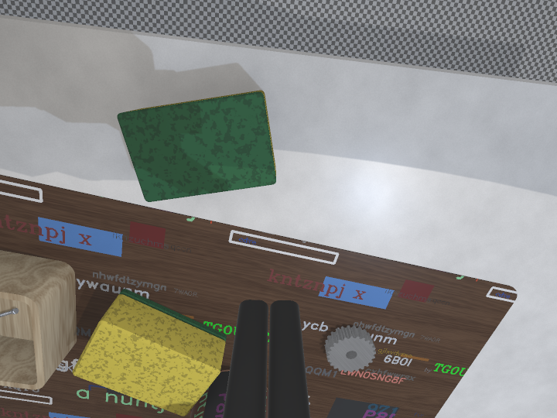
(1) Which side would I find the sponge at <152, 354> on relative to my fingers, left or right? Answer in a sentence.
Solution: Horizontally, the sponge at <152, 354> is offset from the gripper to the left.
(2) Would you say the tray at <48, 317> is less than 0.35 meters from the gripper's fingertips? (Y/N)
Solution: Y
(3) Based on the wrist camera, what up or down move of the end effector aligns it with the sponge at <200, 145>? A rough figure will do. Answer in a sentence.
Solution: In the wrist camera image, the vertical offset of the sponge at <200, 145> from the gripper's pointing line is 0.05 meters up.
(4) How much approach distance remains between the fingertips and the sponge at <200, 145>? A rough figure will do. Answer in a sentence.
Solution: To be level with the sponge at <200, 145>, the gripper must still advance 0.08 meters.
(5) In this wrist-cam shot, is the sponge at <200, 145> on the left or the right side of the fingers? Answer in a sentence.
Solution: Horizontally, the sponge at <200, 145> is offset from the gripper to the left.
